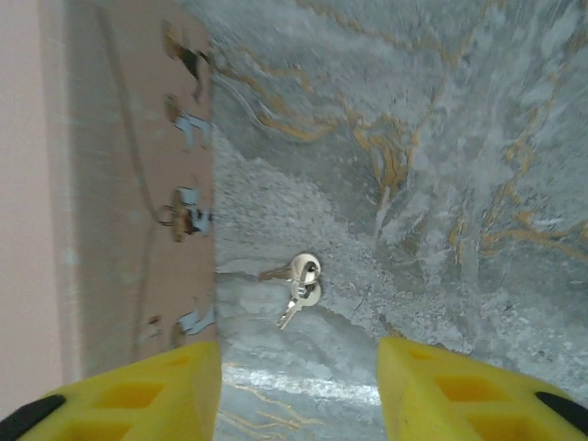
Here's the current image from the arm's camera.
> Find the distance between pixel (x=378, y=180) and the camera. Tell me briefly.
Along the camera's viewing axis, pixel (x=378, y=180) is 15.4 cm out.
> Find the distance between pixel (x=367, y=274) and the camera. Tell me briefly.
Along the camera's viewing axis, pixel (x=367, y=274) is 15.8 cm out.
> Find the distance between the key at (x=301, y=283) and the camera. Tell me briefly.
Along the camera's viewing axis, the key at (x=301, y=283) is 16.5 cm out.
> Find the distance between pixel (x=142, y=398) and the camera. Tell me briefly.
Along the camera's viewing axis, pixel (x=142, y=398) is 7.3 cm out.
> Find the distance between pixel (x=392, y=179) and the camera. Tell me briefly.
Along the camera's viewing axis, pixel (x=392, y=179) is 15.2 cm out.
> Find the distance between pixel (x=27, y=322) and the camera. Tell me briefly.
Along the camera's viewing axis, pixel (x=27, y=322) is 9.4 cm out.
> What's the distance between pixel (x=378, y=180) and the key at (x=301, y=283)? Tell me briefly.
The vector from pixel (x=378, y=180) to the key at (x=301, y=283) has a length of 5.8 cm.
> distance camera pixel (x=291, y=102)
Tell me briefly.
The camera sees pixel (x=291, y=102) at a depth of 15.9 cm.
